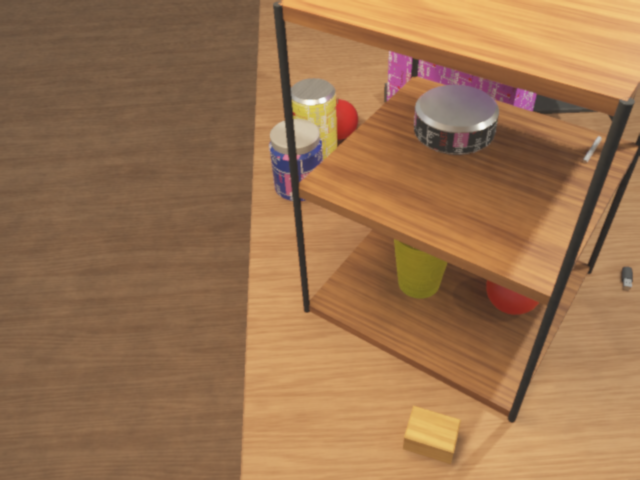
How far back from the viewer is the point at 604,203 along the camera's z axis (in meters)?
0.571

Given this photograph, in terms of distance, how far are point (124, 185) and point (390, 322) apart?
55.73 inches

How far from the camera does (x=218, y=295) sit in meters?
1.591

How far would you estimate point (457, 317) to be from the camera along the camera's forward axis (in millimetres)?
716

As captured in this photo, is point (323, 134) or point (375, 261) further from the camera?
point (323, 134)

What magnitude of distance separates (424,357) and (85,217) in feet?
4.647

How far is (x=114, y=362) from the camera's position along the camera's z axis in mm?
1460

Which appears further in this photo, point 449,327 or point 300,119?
point 300,119

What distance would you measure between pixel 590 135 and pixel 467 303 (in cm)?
23.1

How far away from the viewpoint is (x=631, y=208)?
84.8cm

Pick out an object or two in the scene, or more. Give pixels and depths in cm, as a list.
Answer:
- jar (305, 154): 82.9 cm
- can (455, 119): 61.5 cm

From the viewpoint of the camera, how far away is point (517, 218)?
56.2 cm

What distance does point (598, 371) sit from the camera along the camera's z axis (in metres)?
0.672

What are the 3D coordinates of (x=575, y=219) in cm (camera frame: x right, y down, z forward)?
(23.2, -1.9, 55.8)

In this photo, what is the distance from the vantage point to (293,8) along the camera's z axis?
0.469 metres

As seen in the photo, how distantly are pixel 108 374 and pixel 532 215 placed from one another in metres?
1.162

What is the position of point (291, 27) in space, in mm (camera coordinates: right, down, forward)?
(-59, -437, 1265)

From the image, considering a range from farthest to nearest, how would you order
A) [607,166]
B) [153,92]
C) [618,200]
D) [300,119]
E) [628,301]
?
1. [153,92]
2. [300,119]
3. [628,301]
4. [618,200]
5. [607,166]
